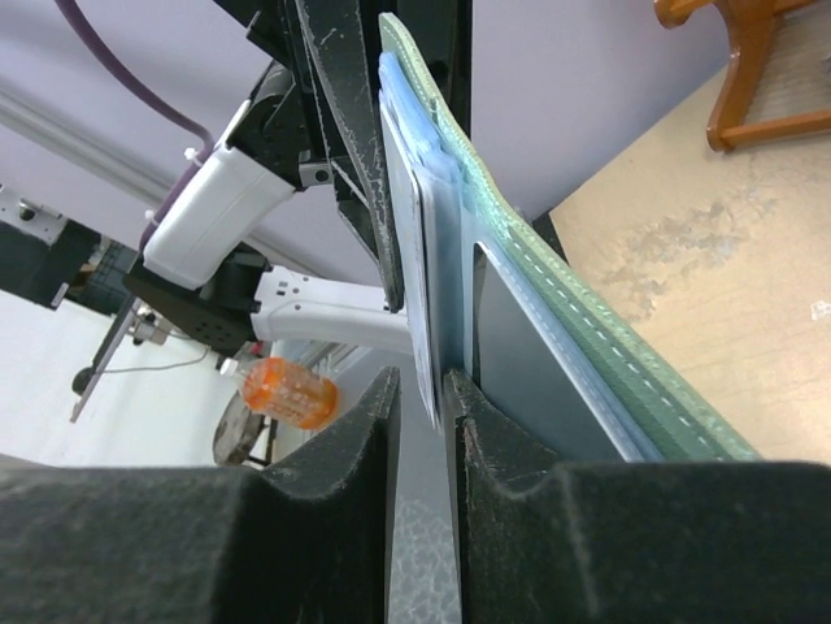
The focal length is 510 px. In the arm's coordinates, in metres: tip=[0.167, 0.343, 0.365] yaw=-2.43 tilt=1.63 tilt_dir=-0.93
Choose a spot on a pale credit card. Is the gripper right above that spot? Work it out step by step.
Pale credit card: pixel (418, 260)
Going straight down, the gripper lands: right of the picture
Offset right in the picture ≈ 0.023 m (measured in the arm's xy plane; from this camera angle, the point appears left of the landing spot)
Offset up in the picture ≈ 0.013 m
Picture right, in the arm's axes = (cos(yaw), sin(yaw)) = (cos(-2.43), sin(-2.43)) = (-0.757, -0.653)
Picture up, in the arm's axes = (-sin(yaw), cos(yaw)) = (0.653, -0.757)
Move = offset right × picture right + offset up × picture up = 0.023 × (-0.757, -0.653) + 0.013 × (0.653, -0.757) = (-0.009, -0.025) m
Goal = tip + move = (0.167, 0.343) + (-0.009, -0.025) = (0.158, 0.318) m
Length of the move = √((-0.009)² + (-0.025)²) = 0.027 m
Lined up (within 0.02 m)? 0.027 ≥ 0.02, so no
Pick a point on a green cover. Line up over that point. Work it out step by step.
Green cover: pixel (610, 351)
Going straight down, the gripper lands: right of the picture
Offset right in the picture ≈ 0.061 m (measured in the arm's xy plane; from this camera angle, the point appears left of the landing spot)
Offset up in the picture ≈ -0.035 m
Picture right, in the arm's axes = (cos(yaw), sin(yaw)) = (cos(-2.43), sin(-2.43)) = (-0.757, -0.653)
Picture up, in the arm's axes = (-sin(yaw), cos(yaw)) = (0.653, -0.757)
Move = offset right × picture right + offset up × picture up = 0.061 × (-0.757, -0.653) + (-0.035) × (0.653, -0.757) = (-0.069, -0.013) m
Goal = tip + move = (0.167, 0.343) + (-0.069, -0.013) = (0.098, 0.330) m
Length of the move = √((-0.069)² + (-0.013)²) = 0.070 m
Lined up to begin with (within 0.02 m)? 0.070 ≥ 0.02, so no
